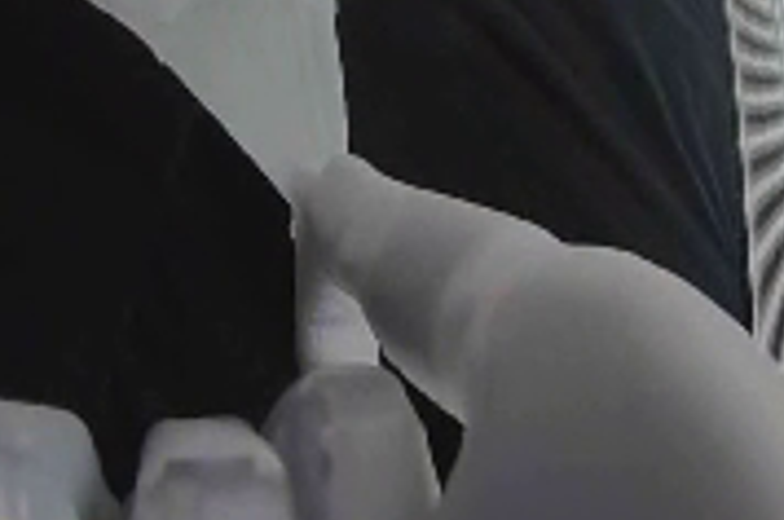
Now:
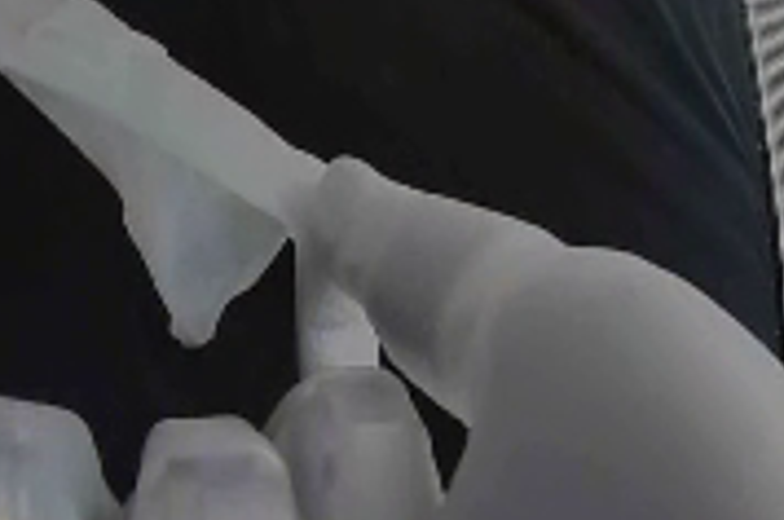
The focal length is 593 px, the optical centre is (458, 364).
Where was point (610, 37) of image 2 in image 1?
[604, 115]
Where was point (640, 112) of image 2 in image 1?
[628, 191]
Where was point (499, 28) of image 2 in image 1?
[501, 92]
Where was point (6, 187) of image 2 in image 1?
[16, 165]
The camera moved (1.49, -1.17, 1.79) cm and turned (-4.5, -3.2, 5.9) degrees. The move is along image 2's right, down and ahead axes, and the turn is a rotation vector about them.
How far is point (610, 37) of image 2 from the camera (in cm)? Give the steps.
Same point in image 1: (604, 115)
Lens distortion: too large to triangulate
Estimated depth ~ 102.6 cm
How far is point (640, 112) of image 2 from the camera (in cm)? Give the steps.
Same point in image 1: (628, 191)
Lens distortion: too large to triangulate
Estimated depth ~ 105.1 cm
